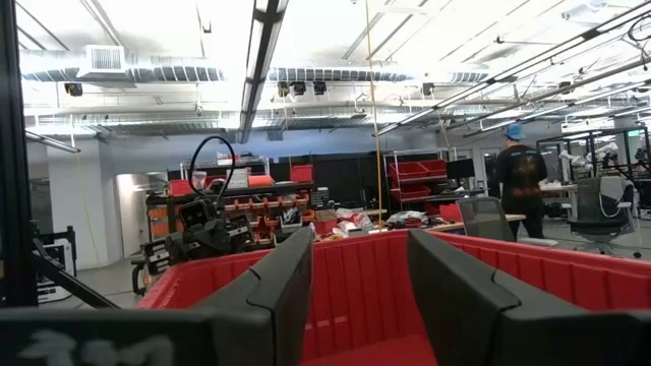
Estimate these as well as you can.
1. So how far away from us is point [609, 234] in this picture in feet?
13
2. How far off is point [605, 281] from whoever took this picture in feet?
1
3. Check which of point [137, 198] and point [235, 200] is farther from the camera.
point [137, 198]
